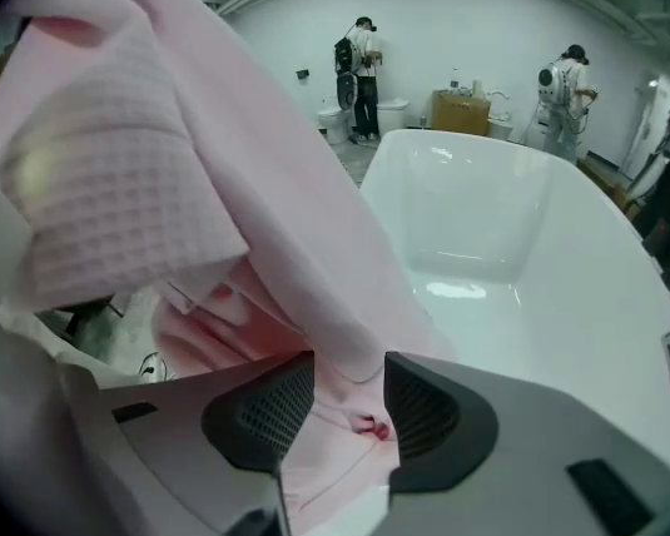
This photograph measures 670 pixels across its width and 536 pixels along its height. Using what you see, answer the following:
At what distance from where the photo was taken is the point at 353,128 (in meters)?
2.496

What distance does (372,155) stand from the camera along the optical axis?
184.8 cm

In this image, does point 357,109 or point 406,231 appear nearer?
point 406,231

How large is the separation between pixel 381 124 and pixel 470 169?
2.039 m

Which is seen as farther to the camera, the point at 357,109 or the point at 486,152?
the point at 357,109

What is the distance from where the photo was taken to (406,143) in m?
0.555

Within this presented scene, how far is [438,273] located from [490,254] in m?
0.229

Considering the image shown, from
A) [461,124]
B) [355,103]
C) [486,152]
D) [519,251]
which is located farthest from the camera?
[355,103]

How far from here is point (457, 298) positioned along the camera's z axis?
0.624 metres

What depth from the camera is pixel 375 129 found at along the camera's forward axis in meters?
2.164

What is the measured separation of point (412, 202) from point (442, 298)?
1.240ft

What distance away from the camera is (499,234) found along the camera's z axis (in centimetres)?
57.3

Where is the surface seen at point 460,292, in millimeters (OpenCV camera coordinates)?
(478, 98, 635)

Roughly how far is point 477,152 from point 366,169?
4.203 ft

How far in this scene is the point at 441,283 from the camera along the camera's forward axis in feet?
2.203

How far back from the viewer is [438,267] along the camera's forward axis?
693 millimetres

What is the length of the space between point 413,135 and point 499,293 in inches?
26.85

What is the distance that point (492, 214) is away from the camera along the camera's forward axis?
1.819ft

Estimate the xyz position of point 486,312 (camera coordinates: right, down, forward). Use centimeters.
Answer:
(55.2, 16.9, 56.5)

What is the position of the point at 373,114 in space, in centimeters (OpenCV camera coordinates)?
(48.2, -199.8, 199.9)

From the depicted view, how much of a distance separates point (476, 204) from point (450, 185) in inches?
4.88

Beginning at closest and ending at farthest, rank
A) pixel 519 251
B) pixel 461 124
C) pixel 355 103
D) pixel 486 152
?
pixel 486 152, pixel 519 251, pixel 461 124, pixel 355 103

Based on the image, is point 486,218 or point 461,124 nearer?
point 486,218
